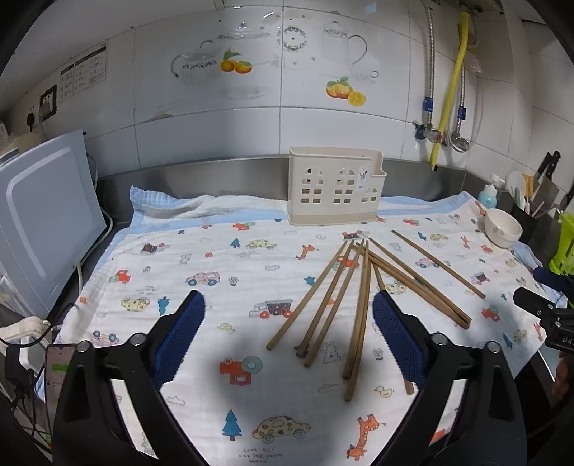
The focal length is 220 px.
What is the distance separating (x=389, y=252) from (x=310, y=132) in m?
0.303

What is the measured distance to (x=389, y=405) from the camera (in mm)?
151

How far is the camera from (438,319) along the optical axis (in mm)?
235

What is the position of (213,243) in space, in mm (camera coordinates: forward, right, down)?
(370, -131, 20)

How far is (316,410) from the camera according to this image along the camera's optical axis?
0.507ft

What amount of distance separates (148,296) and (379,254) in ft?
1.216

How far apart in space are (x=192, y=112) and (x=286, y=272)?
1.215ft

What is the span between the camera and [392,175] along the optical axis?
52.2 centimetres

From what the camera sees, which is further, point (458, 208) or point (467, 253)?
point (458, 208)

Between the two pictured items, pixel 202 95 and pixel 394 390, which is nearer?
pixel 394 390

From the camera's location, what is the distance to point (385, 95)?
1.395 feet

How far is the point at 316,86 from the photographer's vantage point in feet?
1.302

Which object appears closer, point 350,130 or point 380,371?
point 380,371

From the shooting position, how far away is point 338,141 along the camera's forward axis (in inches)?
18.72

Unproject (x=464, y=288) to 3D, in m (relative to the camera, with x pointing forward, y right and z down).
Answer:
(0.279, 0.298, 0.095)

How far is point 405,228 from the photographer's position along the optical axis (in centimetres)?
43.4

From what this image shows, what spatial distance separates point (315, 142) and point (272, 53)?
0.743 ft

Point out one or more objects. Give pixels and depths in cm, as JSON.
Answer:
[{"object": "printed cloth", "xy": [201, 251], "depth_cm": 35.0}]
